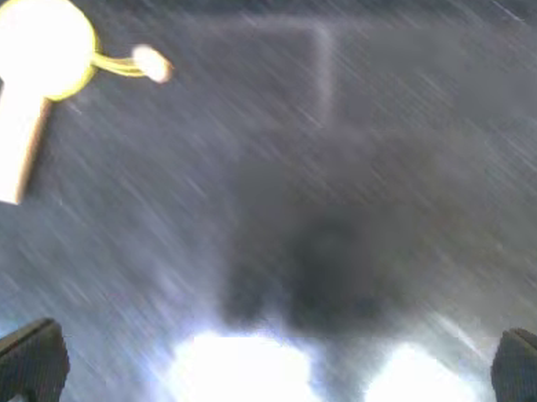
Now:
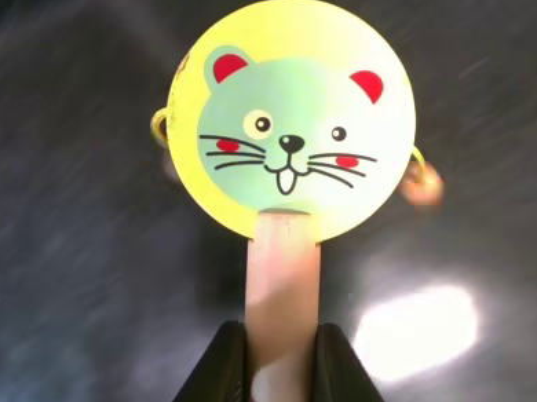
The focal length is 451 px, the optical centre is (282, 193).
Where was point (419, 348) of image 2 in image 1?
[388, 370]
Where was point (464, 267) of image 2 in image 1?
[447, 320]
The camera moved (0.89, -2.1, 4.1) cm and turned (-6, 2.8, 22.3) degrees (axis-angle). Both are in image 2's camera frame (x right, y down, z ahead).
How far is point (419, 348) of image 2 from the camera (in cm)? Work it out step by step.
Same point in image 1: (388, 370)
Lens distortion: small
Corrected for the turn = (388, 370) rotated by (6, -2.8, -22.3) degrees = (410, 270)
Parallax in y = 270 − 348 = -78 px
Pixels from centre = 270 − 193 = 77 px
Depth = (focal length × move down − pixels from centre × move ahead) ÷ parallax = (451 × (-2.1) − 77 × 4.1) ÷ (-78) = (-947.1 − 315.7) ÷ (-78) = -1262.8 ÷ (-78) = 16.2 cm
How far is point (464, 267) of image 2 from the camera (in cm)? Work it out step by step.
Same point in image 1: (447, 320)
Lens distortion: small
Corrected for the turn = (447, 320) rotated by (6, -2.8, -22.3) degrees = (446, 205)
Parallax in y = 205 − 267 = -62 px
Pixels from centre = 205 − 193 = 12 px
Depth = (focal length × move down − pixels from centre × move ahead) ÷ parallax = (451 × (-2.1) − 12 × 4.1) ÷ (-62) = (-947.1 − 49.2) ÷ (-62) = -996.3 ÷ (-62) = 16.1 cm
